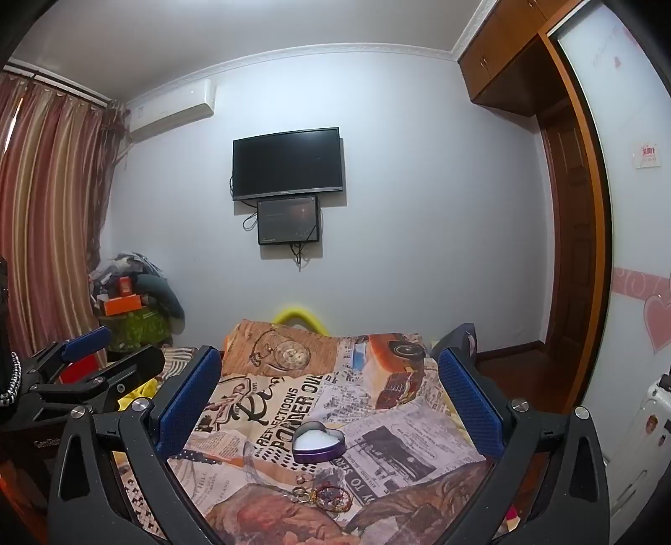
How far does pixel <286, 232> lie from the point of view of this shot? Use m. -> 1.59 meters
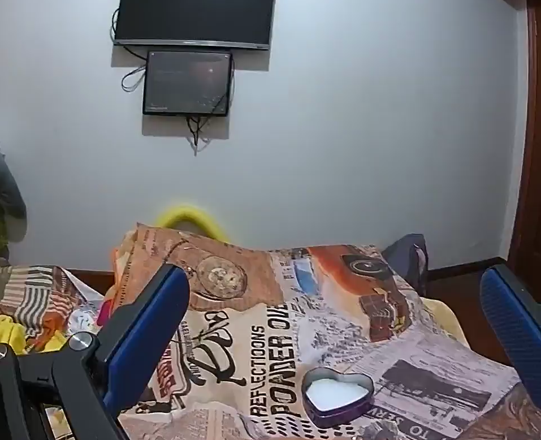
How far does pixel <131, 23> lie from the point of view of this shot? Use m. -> 1.29 meters
